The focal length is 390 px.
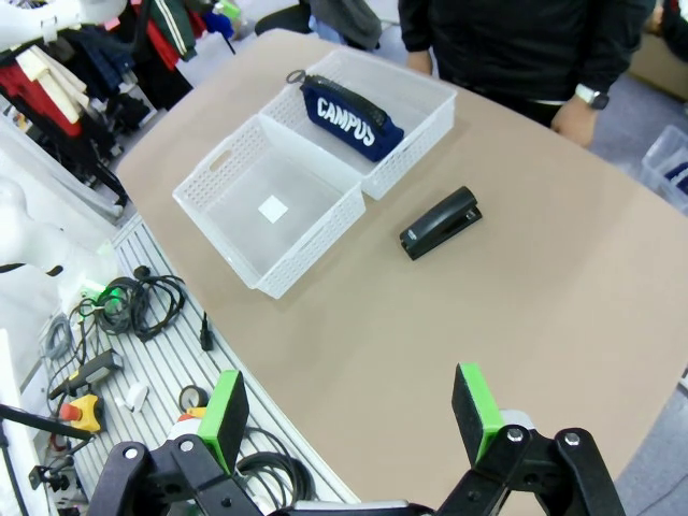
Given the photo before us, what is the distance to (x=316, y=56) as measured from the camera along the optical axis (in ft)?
2.715

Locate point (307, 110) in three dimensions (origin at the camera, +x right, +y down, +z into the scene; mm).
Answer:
(-69, -292, 697)

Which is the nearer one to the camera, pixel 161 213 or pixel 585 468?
pixel 585 468

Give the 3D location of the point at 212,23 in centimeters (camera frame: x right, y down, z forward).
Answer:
(-66.9, -122.4, 163.2)

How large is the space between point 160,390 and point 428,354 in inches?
22.52

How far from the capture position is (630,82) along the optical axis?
1.573 meters

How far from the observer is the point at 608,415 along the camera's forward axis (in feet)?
1.192

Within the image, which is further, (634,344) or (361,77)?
(361,77)

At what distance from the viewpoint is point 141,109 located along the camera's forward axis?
8.820ft

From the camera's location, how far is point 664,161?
1.251 meters

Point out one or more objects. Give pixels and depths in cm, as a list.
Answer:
- stapler [441,223]: 49.7 cm

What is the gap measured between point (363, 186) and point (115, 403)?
719 mm

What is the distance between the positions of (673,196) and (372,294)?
1571mm

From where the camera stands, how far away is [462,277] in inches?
19.61

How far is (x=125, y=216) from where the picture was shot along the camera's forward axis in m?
2.252

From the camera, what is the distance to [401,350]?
1.581 ft

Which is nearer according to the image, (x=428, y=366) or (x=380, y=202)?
(x=428, y=366)

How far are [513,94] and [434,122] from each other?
242mm
